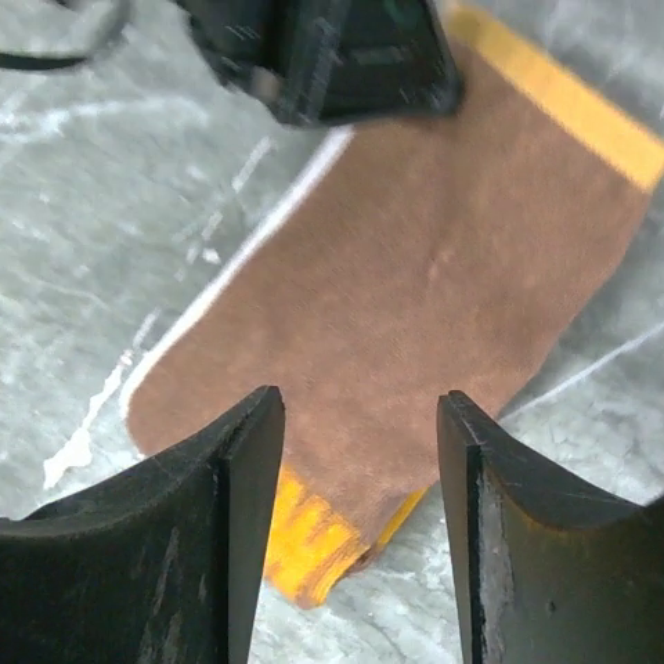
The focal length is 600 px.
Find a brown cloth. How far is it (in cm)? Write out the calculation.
Location: (406, 298)
Opposite edges: (288, 216), (510, 398)
Size in the image = √((510 - 288)² + (398 - 216)²) = 287 px
Real size ≈ 12.1 cm
Depth = focal length × real size / size in the image = 600 × 12.1 / 287 = 25.3 cm
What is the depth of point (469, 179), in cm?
24.2
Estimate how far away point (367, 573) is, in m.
0.273
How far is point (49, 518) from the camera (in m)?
0.070
